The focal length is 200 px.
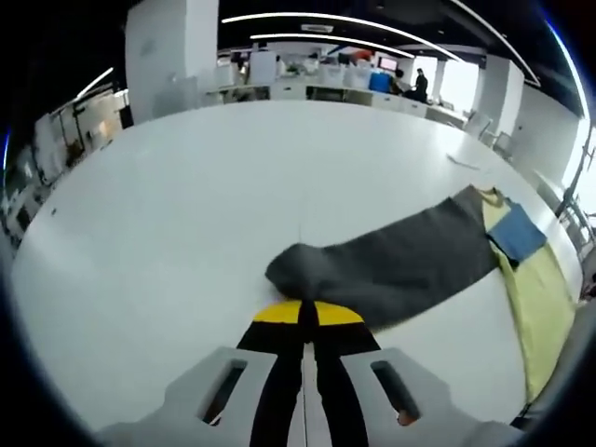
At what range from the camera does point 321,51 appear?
4.681 metres

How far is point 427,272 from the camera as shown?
0.178 meters

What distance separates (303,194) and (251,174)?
95 mm

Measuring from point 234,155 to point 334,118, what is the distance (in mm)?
390

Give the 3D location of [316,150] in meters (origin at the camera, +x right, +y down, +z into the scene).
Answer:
(0.021, -0.135, 0.377)

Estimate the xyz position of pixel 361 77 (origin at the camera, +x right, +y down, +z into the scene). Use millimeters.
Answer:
(671, -1678, 1855)

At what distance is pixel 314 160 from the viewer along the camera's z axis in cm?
34.3

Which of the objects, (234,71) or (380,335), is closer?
(380,335)

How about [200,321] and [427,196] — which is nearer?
[200,321]

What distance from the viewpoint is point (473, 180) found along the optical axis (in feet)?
1.196

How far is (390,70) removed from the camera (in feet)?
11.994

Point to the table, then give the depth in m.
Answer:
[186,214], 0.226 m

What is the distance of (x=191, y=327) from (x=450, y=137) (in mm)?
1044

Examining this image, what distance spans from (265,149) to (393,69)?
17.765ft

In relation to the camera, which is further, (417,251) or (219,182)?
(219,182)

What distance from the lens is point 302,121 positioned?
54.0 centimetres

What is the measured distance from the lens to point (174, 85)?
4.863 feet

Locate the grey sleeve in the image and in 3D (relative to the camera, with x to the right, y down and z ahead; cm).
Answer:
(391,265), at (8.8, 4.9, 18.5)

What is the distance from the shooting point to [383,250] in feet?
0.657
